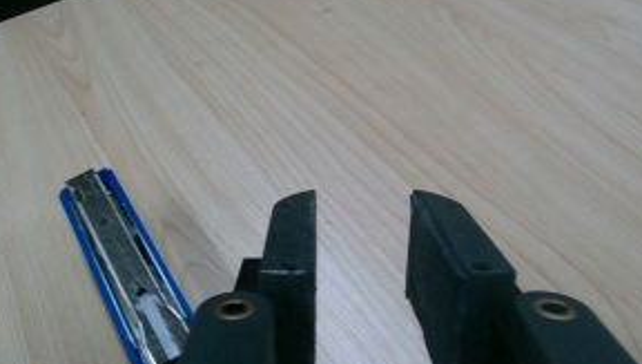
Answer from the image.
Prompt: is the spot at pixel 281,141 closer than 0.2 metres to the camera
Answer yes or no.
Response: No.

Prompt: distance camera the spot at pixel 306,126
Response: It's roughly 0.278 metres from the lens.

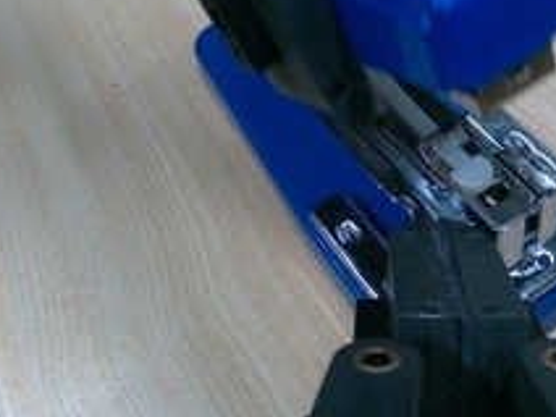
Prompt: is the spot at pixel 64,329 closer than 0.3 metres to the camera
Answer yes or no.
Response: Yes.

Prompt: distance camera the spot at pixel 489,93
Response: It's roughly 0.070 metres from the lens.

